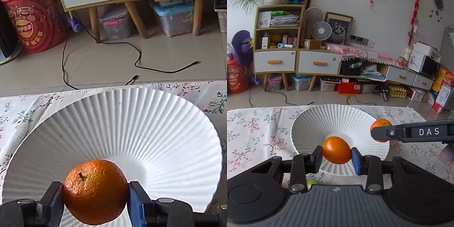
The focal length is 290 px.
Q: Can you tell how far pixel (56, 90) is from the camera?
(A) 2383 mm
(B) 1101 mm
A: B
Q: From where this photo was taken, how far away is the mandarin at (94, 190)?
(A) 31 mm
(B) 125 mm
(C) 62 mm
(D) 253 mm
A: B
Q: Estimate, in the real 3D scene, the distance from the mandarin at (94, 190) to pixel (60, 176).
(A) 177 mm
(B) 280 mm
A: A
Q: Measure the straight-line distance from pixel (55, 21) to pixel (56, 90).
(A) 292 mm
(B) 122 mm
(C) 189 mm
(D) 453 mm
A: D
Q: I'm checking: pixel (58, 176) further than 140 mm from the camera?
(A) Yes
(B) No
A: A
